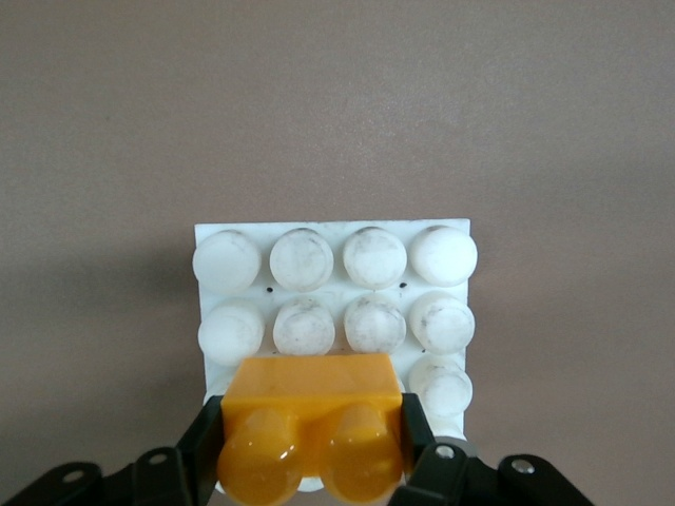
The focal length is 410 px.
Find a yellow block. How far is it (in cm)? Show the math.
Pixel: (301, 415)
Endpoints: (225, 432), (399, 427)
Size in the image = sqrt((399 - 225)^2 + (432 - 427)^2) = 174 px
Physical size ≈ 6.0 cm
Depth = focal length * physical size / size in the image = 410 * 6.0 / 174 = 14.1 cm
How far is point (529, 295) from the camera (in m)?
0.206
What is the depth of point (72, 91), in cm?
17.6
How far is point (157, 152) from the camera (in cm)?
18.3
